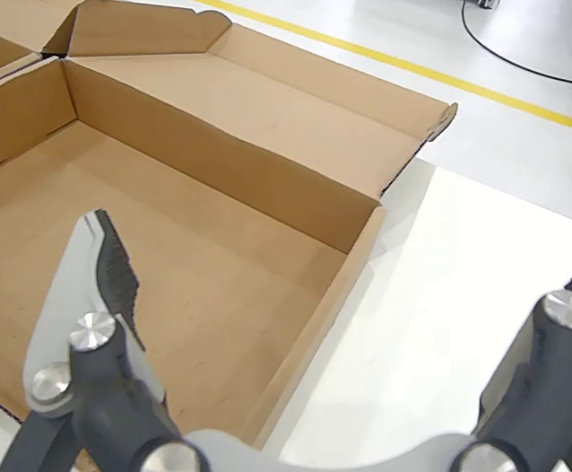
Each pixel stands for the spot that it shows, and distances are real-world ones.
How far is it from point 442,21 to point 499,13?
20.23 inches

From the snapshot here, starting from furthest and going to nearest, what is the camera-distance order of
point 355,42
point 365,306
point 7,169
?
point 355,42, point 7,169, point 365,306

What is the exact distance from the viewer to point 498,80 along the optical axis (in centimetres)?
180.5

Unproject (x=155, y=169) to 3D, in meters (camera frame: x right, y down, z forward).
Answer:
(-0.122, -0.062, 0.411)

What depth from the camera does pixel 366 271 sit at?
35.8 centimetres

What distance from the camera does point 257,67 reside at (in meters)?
0.544

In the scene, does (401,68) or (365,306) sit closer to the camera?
(365,306)

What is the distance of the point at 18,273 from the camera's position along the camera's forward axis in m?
0.336

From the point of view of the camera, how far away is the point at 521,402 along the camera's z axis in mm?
70

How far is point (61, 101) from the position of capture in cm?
41.9

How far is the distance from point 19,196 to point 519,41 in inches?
98.98

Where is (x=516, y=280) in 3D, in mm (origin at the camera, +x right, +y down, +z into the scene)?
(200, 41, 358)

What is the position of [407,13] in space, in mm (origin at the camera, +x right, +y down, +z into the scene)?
(663, -1260, 2239)

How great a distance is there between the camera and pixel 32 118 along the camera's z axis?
404mm

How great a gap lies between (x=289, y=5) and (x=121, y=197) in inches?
83.70

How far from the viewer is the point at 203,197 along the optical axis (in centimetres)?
39.1

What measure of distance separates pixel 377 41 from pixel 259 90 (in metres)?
1.750

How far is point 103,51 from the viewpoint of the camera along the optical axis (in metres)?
0.425

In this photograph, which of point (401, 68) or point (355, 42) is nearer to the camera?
point (401, 68)

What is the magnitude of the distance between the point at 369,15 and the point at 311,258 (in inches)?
87.80

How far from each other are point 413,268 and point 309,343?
6.11 inches

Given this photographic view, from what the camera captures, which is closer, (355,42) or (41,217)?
(41,217)

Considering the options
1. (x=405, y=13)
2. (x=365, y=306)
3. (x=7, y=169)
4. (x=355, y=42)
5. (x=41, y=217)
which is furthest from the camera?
(x=405, y=13)
